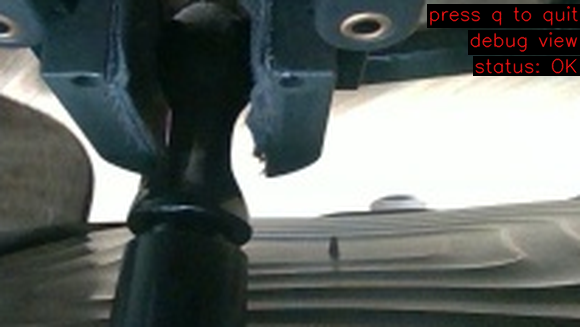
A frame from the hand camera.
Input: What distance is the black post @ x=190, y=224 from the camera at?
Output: 3.5 inches.
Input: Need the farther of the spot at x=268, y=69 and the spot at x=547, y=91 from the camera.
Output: The spot at x=547, y=91.
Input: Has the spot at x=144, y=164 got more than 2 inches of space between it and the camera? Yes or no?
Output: Yes.
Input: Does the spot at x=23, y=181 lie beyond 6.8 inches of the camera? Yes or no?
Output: Yes.
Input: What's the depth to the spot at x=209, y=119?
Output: 3.8 inches.
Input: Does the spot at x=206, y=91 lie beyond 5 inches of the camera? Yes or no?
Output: No.
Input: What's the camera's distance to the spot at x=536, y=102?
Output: 15.2 inches.
